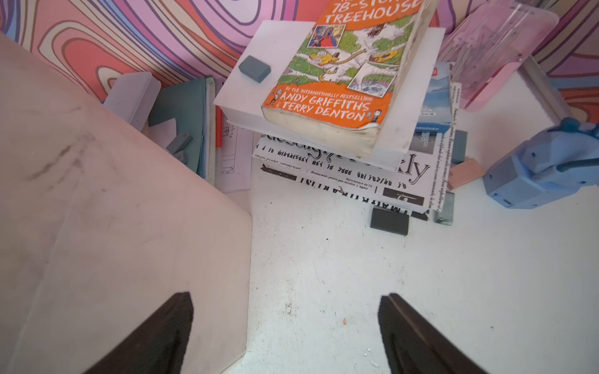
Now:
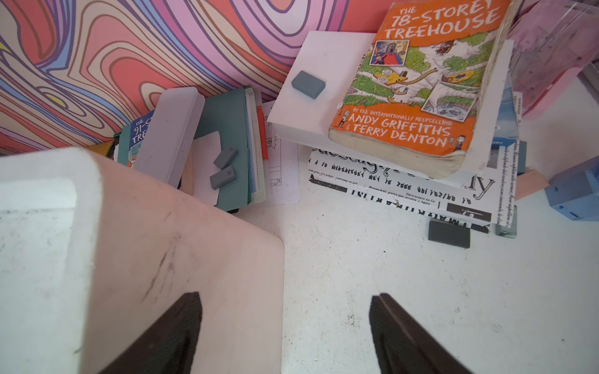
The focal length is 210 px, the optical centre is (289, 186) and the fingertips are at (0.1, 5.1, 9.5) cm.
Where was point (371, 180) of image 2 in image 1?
[314, 165]
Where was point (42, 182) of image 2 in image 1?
out of view
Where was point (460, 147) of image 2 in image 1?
[375, 121]
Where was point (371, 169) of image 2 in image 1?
[315, 155]
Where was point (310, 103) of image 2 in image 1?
[255, 87]
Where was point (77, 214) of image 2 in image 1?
out of view
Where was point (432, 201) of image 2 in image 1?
[370, 186]
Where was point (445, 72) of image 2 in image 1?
[373, 52]
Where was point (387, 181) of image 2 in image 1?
[329, 167]
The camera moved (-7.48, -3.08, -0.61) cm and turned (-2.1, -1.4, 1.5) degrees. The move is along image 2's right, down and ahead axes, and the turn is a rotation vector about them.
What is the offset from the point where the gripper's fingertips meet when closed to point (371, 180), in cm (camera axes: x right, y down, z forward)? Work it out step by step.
In image 1: (314, 165)
Lens distortion: small
Without the rotation = (314, 165) rotated by (2.1, 1.4, -1.5) degrees = (319, 156)
Disparity in x = 319 - 371 = -52 px
Pixels from centre = 319 - 289 = 30 px
Depth = (focal length * move right - pixels from centre * move ahead) / disparity = (210 * (-7.48) - 30 * (-0.61)) / (-52) = (-1570.8 - (-18.3)) / (-52) = -1552.5 / (-52) = 29.9 cm
Right of the camera = (x - centre x) * depth / focal length = (371 - 289) * 29.9 / 210 = 11.7 cm
Down from the camera = (y - centre y) * depth / focal length = (180 - 186) * 29.9 / 210 = -0.9 cm
Offset = (right, down, depth) - fingertips = (11.7, -0.9, 29.9) - (0.1, 5.1, 9.5) = (11.6, -6.0, 20.4) cm
Is that point where the fingertips would close? no
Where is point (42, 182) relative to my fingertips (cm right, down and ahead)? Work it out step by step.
In image 1: out of view, so can't triangulate
Depth by eye: about 9.8 cm
Right of the camera = (x - centre x) * depth / focal length = (42 - 289) * 9.8 / 210 = -11.5 cm
Down from the camera = (y - centre y) * depth / focal length = (182 - 186) * 9.8 / 210 = -0.2 cm
Offset = (right, down, depth) - fingertips = (-11.5, -0.2, 9.8) - (0.1, 5.1, 9.5) = (-11.6, -5.3, 0.3) cm
Is that point where the fingertips would close? no
